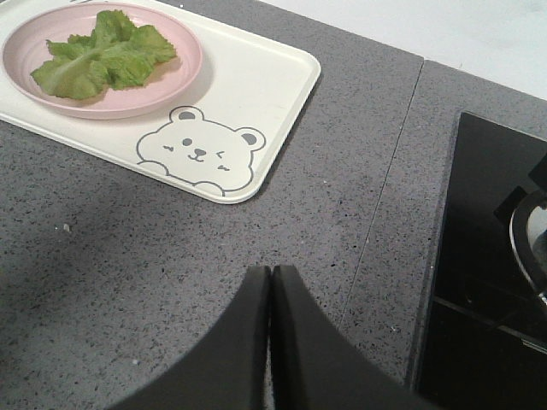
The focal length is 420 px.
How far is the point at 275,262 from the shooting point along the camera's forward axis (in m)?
0.35

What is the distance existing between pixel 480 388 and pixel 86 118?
1.304ft

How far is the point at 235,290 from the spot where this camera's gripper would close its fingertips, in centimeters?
21.4

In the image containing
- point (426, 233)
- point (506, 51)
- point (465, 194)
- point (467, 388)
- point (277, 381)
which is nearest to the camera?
point (277, 381)

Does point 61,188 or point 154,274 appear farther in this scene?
point 61,188

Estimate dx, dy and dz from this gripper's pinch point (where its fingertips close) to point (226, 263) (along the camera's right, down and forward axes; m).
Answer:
(-0.038, 0.028, 0.221)

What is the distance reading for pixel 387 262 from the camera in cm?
36.6

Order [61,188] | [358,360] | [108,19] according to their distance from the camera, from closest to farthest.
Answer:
[358,360] → [61,188] → [108,19]

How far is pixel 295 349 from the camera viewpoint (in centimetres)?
7.6

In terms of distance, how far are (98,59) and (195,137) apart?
13.2cm

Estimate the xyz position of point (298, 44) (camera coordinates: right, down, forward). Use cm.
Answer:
(3.3, -19.8, 57.2)

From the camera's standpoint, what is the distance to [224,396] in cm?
6.0

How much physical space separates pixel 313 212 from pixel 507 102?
1.127ft

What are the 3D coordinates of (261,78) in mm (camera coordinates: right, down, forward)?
(-16, -136, 504)

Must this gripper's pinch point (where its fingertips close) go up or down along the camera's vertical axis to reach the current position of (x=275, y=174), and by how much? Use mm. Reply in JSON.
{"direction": "up", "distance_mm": 47}

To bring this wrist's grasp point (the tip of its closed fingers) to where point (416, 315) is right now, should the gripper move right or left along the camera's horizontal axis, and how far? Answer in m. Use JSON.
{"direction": "right", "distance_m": 0.112}

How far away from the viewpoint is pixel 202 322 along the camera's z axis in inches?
12.09

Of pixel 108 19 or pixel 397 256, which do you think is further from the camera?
pixel 108 19

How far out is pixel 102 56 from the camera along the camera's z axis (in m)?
0.44

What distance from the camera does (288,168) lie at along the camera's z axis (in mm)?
420

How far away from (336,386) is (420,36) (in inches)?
23.81

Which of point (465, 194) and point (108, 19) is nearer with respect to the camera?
point (465, 194)

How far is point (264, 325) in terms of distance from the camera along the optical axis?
8.8cm

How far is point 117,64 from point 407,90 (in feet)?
1.14

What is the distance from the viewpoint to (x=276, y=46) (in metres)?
0.54

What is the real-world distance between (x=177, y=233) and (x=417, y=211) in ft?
0.74

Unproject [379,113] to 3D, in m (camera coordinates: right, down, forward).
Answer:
(0.124, -0.093, 0.502)
